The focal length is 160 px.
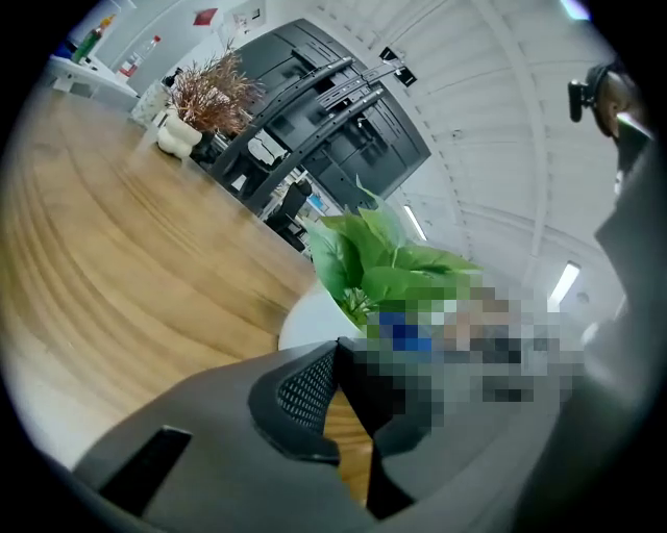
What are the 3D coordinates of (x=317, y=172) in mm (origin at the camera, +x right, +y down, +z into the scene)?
(-78, -414, 640)

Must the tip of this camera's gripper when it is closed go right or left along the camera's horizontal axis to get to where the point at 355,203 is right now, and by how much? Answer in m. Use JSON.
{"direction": "right", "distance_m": 0.096}

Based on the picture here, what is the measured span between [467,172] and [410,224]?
2.243 m

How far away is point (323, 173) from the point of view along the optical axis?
0.645 meters

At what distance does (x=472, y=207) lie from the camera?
2.070 metres

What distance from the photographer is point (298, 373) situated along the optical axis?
0.214 feet

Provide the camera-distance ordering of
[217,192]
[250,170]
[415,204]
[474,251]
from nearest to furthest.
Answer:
[217,192] < [250,170] < [474,251] < [415,204]

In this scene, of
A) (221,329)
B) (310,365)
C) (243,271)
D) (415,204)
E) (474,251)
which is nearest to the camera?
(310,365)

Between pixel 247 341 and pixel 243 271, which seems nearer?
pixel 247 341

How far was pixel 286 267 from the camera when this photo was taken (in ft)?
1.106

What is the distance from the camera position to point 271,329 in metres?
0.160

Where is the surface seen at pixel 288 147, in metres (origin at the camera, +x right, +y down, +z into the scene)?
(-0.196, -0.496, 0.557)

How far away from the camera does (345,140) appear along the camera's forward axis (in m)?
0.626

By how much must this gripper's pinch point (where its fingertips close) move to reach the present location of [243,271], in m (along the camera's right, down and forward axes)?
(-0.135, -0.045, 0.090)

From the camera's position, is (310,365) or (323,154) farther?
(323,154)

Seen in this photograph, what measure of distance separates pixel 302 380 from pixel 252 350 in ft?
0.264

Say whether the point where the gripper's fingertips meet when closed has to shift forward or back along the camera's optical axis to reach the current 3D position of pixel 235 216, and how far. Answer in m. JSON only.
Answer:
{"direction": "forward", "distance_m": 0.209}

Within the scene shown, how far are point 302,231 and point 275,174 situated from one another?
1690 mm

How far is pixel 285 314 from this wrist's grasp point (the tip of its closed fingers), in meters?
0.119

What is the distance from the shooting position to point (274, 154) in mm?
1233

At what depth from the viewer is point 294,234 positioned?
6.870 ft

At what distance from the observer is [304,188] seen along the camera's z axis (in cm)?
187.4

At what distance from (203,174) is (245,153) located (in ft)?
4.101

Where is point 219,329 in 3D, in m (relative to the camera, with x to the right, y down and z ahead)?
(-0.097, 0.054, 0.109)

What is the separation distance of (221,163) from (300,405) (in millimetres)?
720

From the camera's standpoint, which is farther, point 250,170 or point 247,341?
point 250,170

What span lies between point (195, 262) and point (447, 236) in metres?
4.261
